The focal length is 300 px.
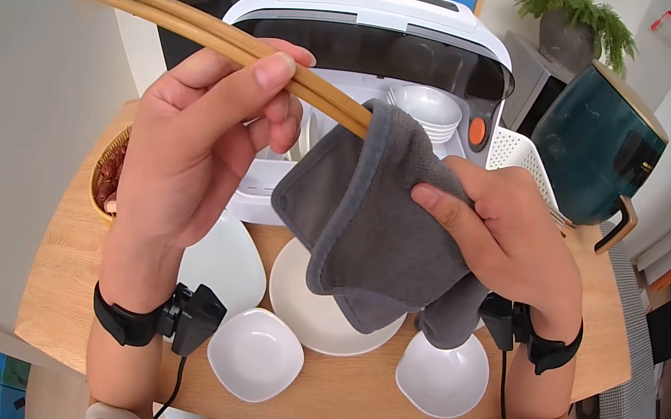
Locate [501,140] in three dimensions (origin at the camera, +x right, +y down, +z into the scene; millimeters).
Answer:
(310, -137, 484)

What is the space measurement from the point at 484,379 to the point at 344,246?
0.261 m

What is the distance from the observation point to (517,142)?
477 millimetres

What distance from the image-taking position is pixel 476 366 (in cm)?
27.9

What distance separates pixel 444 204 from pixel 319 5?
249 millimetres

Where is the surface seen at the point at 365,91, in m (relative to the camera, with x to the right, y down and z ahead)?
(0.053, -0.211, 0.494)

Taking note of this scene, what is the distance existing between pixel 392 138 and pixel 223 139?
3.57 inches

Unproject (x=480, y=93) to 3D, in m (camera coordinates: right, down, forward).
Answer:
(0.260, -0.217, 0.460)

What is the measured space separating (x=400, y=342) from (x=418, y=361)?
0.049 metres

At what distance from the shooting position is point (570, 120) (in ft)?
1.274

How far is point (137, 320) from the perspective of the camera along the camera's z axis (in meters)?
0.160

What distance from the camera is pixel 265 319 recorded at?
0.983 ft

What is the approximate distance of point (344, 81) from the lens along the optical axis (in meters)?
0.501

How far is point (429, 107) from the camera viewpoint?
1.522 ft

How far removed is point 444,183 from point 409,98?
0.353 m

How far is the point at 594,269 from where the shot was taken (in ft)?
1.370

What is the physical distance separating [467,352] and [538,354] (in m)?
0.133

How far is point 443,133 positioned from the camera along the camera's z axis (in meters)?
0.446
